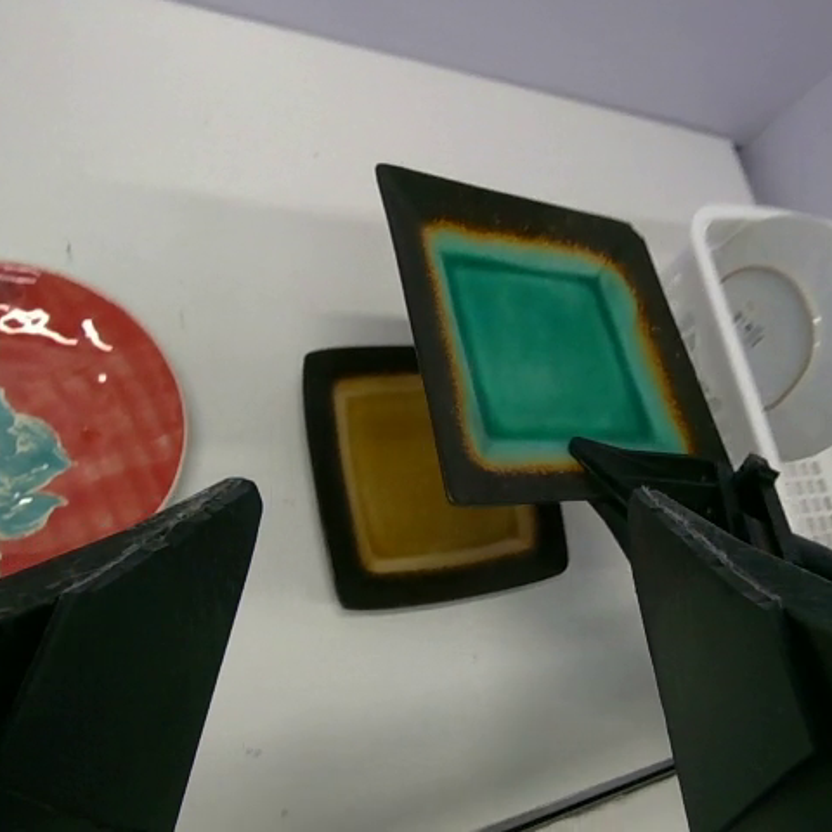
To reach the dark plate at (406, 546), which vertical direction in the picture must the red plate at (75, 364) travel?
a: down b: up
=> a
In this wrist-camera shot, is the dark plate at (406, 546) to the right or the left of the red plate at (75, 364)?
a: left b: right
=> b
